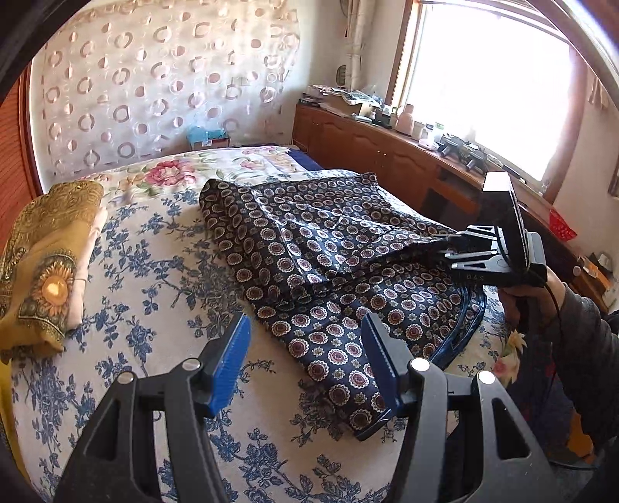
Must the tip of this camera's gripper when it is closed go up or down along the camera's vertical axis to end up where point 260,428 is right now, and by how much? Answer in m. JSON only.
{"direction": "down", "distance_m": 0.089}

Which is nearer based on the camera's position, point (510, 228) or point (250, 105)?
point (510, 228)

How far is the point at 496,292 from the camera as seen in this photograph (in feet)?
0.96

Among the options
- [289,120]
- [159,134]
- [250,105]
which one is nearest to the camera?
[159,134]

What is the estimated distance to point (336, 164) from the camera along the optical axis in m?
1.80

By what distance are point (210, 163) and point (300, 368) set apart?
119.9 cm

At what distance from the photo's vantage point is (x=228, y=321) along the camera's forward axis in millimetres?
201

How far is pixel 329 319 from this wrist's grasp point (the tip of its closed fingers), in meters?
0.09

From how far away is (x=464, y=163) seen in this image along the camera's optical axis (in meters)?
1.14

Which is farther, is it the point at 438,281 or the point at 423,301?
the point at 438,281

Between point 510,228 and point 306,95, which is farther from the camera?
point 306,95

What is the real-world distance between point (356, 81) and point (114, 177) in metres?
2.02

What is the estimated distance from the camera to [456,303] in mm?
234

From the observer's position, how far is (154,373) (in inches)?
5.76

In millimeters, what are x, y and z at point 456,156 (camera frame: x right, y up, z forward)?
(933, 626, 1185)

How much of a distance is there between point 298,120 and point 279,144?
305 millimetres

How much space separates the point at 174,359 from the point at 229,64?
6.949 feet

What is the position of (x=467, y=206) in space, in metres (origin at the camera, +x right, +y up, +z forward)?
(0.868, 0.271, 1.065)

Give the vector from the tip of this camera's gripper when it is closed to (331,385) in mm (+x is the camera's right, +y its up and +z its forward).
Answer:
(18, -62, 29)

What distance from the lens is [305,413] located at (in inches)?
5.95

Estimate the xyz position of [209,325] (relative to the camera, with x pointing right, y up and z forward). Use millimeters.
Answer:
(-88, -62, 194)

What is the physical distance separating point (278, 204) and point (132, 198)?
0.84m

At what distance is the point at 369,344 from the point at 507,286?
0.715 feet

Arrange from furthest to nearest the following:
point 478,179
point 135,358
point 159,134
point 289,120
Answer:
point 289,120 > point 159,134 > point 478,179 > point 135,358

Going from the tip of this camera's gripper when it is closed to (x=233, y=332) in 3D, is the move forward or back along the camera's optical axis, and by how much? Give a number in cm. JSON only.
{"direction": "back", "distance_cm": 3.6}

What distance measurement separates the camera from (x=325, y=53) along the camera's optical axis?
1696 mm

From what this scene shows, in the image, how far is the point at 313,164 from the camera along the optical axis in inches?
51.49
